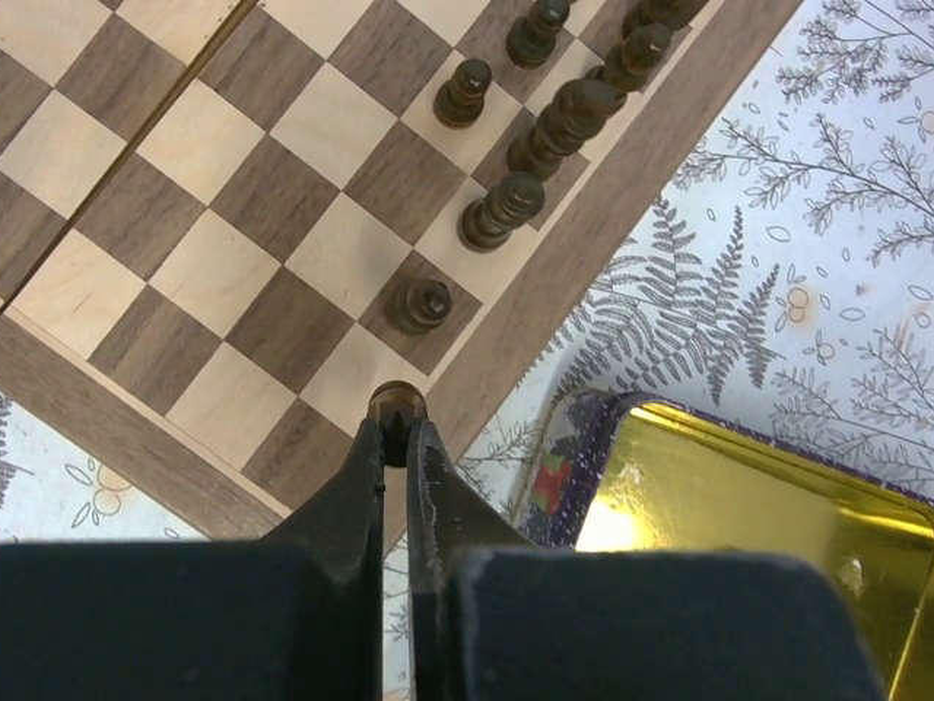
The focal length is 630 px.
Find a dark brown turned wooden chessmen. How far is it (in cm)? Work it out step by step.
Location: (585, 102)
Edge pixels: (543, 111), (582, 145)
Size in the image = sqrt((582 - 543)^2 + (145 - 111)^2) = 52 px
Physical size: about 1.4 cm
Distance from the camera = focal length * physical size / size in the image = 630 * 1.4 / 52 = 17.0 cm
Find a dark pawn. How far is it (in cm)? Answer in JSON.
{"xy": [460, 95], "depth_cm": 19.0}
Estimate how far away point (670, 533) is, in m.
0.24
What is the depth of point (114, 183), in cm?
19.7
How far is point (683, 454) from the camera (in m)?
0.24
